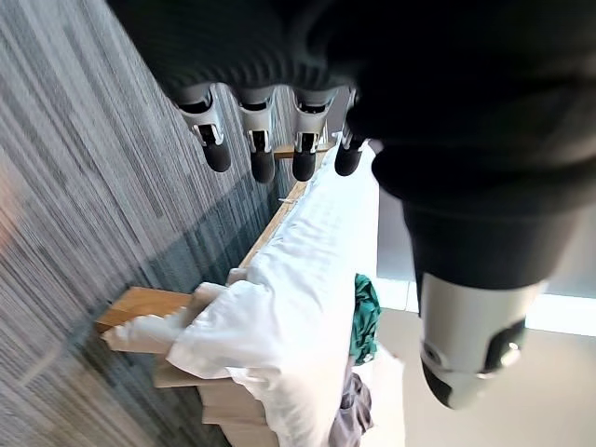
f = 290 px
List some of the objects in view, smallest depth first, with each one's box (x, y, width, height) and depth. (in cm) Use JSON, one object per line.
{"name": "white pillow", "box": [168, 148, 210, 299], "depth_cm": 57.9}
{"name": "gray cloth", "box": [329, 357, 44, 90], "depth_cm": 72.0}
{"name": "green cloth", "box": [349, 274, 32, 92], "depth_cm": 80.6}

